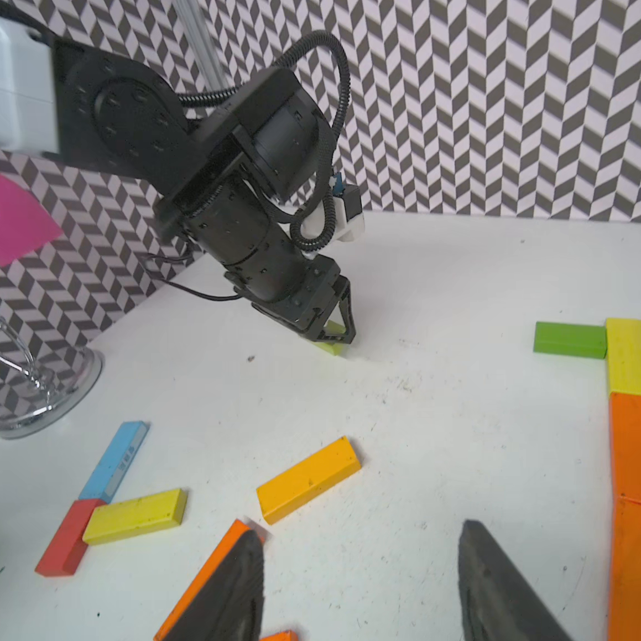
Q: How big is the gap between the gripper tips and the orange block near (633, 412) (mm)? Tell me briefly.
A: 299 mm.
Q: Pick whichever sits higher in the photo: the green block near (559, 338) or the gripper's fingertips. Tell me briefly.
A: In the photo, the green block near (559, 338) appears higher than the gripper's fingertips.
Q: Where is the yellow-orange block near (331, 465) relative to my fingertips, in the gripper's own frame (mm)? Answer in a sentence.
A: The gripper should go 6 mm left, 146 mm down and 172 mm forward.
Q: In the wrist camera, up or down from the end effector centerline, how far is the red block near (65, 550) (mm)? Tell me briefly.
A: Around 213 mm down, I think.
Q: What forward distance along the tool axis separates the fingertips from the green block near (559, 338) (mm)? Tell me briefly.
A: It's 252 mm.
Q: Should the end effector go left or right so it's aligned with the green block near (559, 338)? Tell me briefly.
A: That's right.
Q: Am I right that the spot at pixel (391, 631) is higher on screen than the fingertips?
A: No.
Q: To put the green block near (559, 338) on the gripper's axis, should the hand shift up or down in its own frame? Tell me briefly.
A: Move down.
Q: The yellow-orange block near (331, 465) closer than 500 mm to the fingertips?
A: yes
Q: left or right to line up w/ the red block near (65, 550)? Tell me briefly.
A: That's left.
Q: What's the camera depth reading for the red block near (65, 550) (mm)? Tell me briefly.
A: Roughly 321 mm from the viewpoint.
